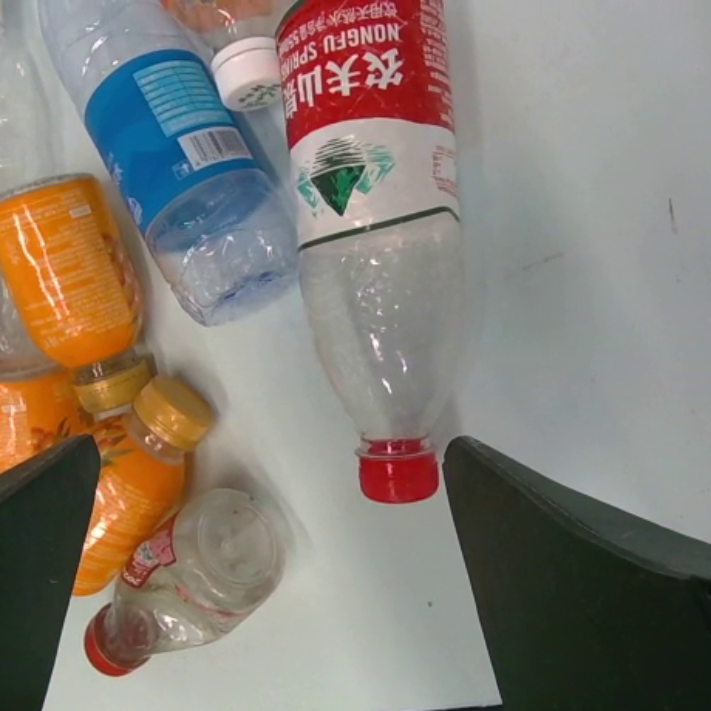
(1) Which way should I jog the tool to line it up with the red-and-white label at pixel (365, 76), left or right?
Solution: right
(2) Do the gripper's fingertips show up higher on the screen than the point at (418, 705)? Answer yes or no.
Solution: yes
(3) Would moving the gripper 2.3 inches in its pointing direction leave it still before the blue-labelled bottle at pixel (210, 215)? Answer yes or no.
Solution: yes
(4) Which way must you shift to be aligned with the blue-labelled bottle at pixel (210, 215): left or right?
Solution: left
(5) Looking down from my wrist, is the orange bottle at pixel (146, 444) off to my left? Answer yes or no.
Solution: yes
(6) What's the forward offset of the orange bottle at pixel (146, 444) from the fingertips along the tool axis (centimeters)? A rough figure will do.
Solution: 8 centimeters
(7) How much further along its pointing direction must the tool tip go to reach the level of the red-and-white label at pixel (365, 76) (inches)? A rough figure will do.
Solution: 5 inches
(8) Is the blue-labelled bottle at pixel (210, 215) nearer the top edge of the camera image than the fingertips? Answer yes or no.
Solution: yes
